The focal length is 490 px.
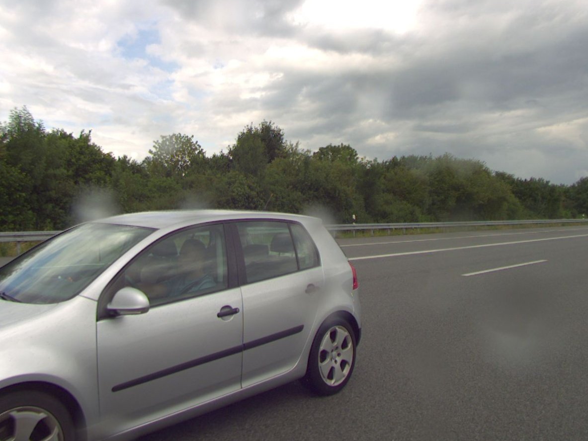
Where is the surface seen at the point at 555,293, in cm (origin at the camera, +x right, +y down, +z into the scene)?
(463, 126, 976)

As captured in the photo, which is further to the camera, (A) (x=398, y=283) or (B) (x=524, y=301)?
(A) (x=398, y=283)

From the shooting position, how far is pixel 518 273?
12391 mm

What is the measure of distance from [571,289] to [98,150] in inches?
1112

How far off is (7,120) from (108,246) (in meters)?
25.1

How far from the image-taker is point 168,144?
172 feet

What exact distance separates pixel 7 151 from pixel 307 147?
2394cm

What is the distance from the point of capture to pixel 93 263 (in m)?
4.03

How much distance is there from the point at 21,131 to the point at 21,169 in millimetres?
1955

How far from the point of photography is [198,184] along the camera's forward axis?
122ft

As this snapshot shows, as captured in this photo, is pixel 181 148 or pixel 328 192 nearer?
pixel 328 192

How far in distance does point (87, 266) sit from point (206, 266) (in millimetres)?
1033

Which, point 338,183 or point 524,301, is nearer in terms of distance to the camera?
point 524,301

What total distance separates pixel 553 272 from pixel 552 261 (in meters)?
3.00

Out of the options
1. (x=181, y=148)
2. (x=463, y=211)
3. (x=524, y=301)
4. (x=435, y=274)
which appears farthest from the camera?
(x=463, y=211)

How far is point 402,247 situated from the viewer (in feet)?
66.3

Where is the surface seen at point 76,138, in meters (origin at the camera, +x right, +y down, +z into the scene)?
(-14.03, -5.12, 30.16)

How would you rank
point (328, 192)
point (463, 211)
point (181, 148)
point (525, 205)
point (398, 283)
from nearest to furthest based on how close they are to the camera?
point (398, 283)
point (328, 192)
point (181, 148)
point (463, 211)
point (525, 205)

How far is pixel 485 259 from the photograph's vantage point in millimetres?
15870

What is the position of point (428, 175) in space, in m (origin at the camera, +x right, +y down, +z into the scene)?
(14.48, -4.78, 57.15)

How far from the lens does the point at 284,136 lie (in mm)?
54443

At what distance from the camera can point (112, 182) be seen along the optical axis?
3338cm

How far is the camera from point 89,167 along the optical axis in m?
30.4
